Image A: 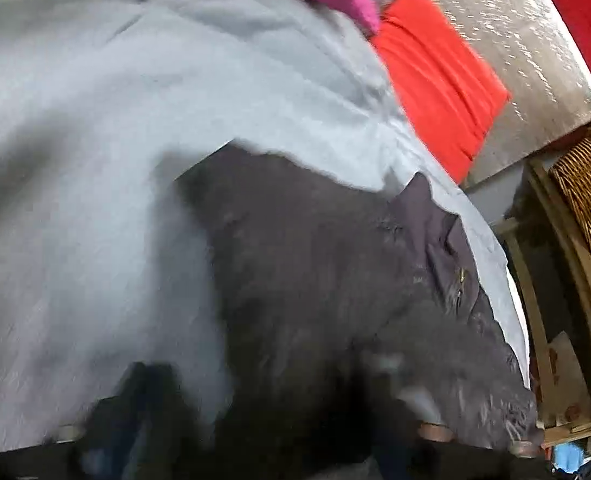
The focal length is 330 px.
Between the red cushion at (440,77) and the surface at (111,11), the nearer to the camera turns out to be the surface at (111,11).
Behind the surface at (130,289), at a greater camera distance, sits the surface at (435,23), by 50.0cm.
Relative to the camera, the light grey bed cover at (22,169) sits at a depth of 11.0cm.
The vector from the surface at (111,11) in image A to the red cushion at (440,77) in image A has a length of 68.2cm.
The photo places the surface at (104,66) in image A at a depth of 17.4cm.
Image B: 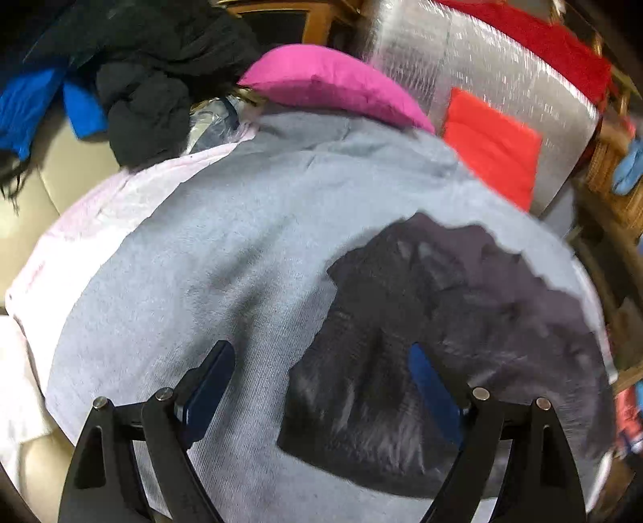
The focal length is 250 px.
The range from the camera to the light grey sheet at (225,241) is 25.9cm.
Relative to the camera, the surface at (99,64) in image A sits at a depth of 17.2cm.
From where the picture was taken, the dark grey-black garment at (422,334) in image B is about 17.0cm away.
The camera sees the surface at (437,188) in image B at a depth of 44.9cm.
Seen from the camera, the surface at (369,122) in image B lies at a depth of 45.8cm.
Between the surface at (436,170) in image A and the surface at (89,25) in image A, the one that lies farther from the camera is the surface at (436,170) in image A.
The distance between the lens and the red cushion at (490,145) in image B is 59.4cm.
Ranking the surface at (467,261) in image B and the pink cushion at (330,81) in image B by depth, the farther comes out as the pink cushion at (330,81) in image B.
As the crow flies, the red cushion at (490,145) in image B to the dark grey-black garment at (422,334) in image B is 81.1cm.
